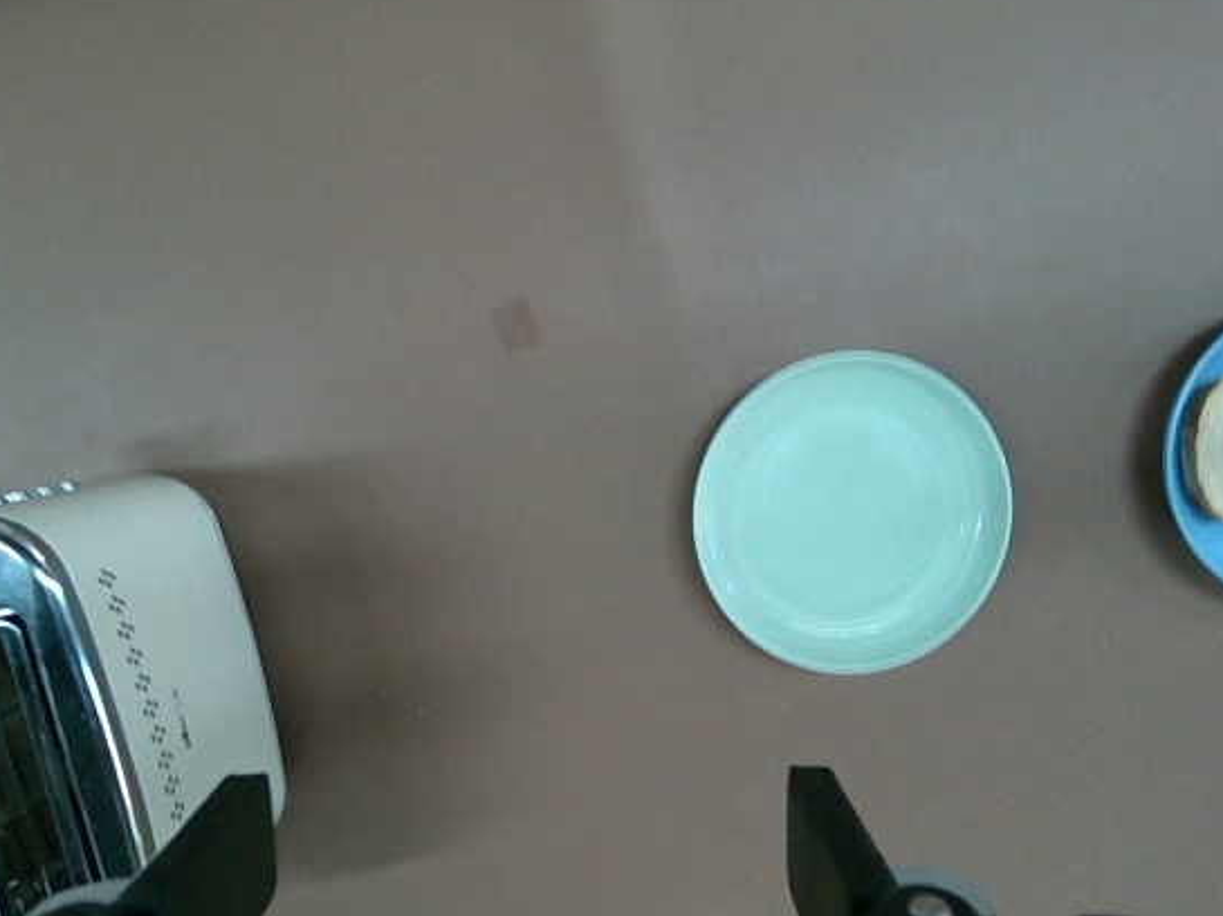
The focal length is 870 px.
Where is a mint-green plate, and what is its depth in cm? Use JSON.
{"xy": [856, 490], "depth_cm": 55.5}
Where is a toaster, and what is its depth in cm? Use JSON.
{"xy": [68, 692], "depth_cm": 38.1}
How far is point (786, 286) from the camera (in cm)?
54.9
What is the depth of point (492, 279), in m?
0.546
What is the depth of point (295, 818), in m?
0.579
